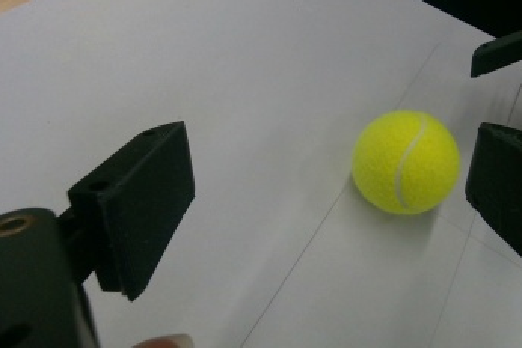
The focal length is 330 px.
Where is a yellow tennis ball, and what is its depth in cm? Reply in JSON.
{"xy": [406, 161], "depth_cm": 18.3}
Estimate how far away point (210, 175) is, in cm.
21.9
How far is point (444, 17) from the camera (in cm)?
38.0
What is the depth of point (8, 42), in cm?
24.2
